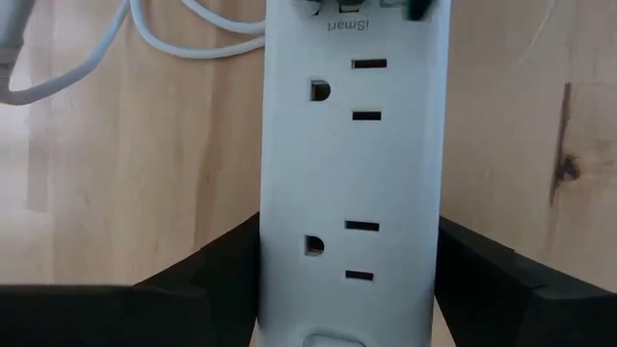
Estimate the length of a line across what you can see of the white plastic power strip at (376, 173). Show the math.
Physical size ≈ 4.4 cm
Opposite edges: (262, 170), (440, 176)
Size in the image = √((440 − 262)² + (176 − 170)²) = 178 px
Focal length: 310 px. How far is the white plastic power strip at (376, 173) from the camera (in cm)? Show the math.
Distance from the camera = focal length × physical size ÷ size in the image = 310 × 4.4 ÷ 178 = 7.7 cm
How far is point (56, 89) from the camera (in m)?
0.153
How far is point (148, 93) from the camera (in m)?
0.140
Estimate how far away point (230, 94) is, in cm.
12.9
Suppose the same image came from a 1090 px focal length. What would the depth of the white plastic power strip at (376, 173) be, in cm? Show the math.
Distance from the camera = focal length × physical size ÷ size in the image = 1090 × 4.4 ÷ 178 = 26.9 cm
